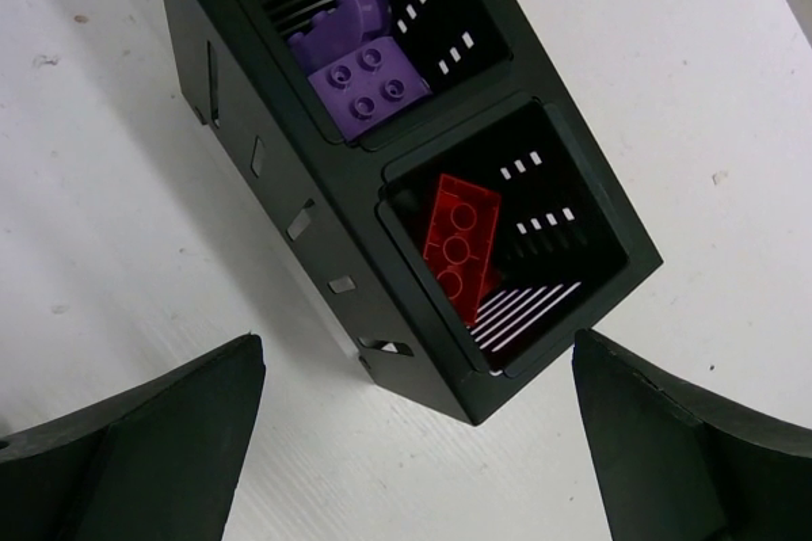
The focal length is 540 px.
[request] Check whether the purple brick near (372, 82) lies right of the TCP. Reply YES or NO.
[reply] NO
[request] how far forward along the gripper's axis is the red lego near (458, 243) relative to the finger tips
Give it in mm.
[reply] 88 millimetres from the fingertips.
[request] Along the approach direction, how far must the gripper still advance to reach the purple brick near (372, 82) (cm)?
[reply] Something like 13 centimetres.
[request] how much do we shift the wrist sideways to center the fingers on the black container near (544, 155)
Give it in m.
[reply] I'd say 0.05 metres right.
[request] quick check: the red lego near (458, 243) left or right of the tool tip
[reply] Confirmed: right.
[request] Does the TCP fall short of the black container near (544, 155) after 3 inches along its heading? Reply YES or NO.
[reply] YES
